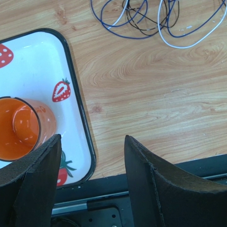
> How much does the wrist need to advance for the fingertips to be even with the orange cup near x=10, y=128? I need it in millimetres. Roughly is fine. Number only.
120
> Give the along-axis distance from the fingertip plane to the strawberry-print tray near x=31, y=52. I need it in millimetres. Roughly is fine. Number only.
225
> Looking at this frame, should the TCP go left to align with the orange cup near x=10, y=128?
Yes
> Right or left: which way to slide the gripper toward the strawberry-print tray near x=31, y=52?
left
